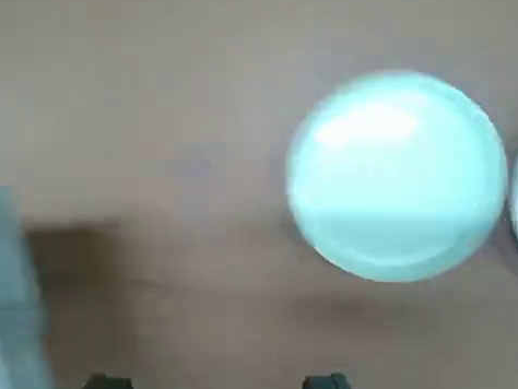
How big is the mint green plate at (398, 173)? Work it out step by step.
Actual size ≈ 19.3 cm
Opposite edges: (287, 177), (506, 177)
Size in pixels = 506 − 287 = 219 px
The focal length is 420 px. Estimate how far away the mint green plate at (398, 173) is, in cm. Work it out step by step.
Depth = focal length × actual size ÷ size in pixels = 420 × 19.3 ÷ 219 = 37.0 cm
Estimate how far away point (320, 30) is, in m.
0.39
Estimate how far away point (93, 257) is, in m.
0.49
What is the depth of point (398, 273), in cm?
40.6
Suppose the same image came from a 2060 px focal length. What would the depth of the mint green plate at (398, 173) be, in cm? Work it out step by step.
Depth = focal length × actual size ÷ size in pixels = 2060 × 19.3 ÷ 219 = 181.5 cm
